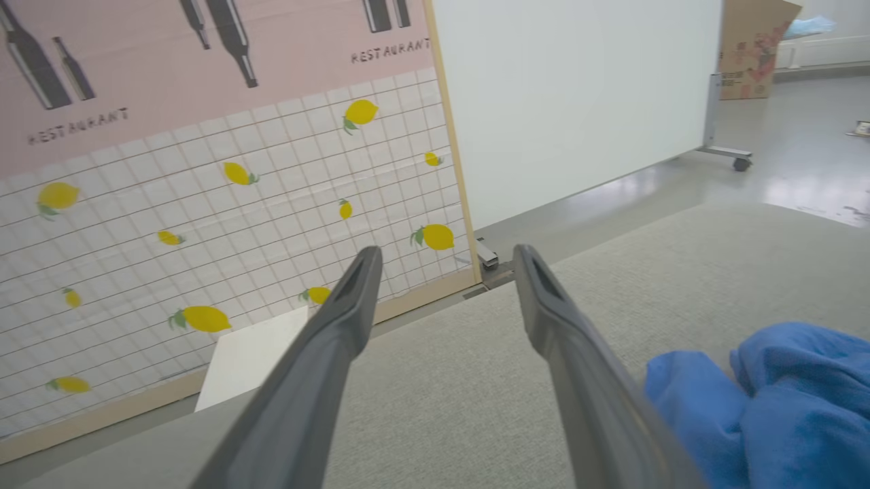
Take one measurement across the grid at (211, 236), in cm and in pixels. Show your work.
True size ≈ 47.0 cm
Edge pixels: (179, 129), (239, 327)
Apparent size = sqrt((239 - 179)^2 + (327 - 129)^2) = 207 px
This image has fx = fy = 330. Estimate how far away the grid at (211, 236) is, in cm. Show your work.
Distance from the camera = focal length * true size / apparent size = 330 * 47.0 / 207 = 74.9 cm
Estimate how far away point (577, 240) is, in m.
1.118
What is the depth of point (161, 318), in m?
0.738
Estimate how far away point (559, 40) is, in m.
0.980
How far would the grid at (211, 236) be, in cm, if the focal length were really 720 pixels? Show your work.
Distance from the camera = focal length * true size / apparent size = 720 * 47.0 / 207 = 163.5 cm
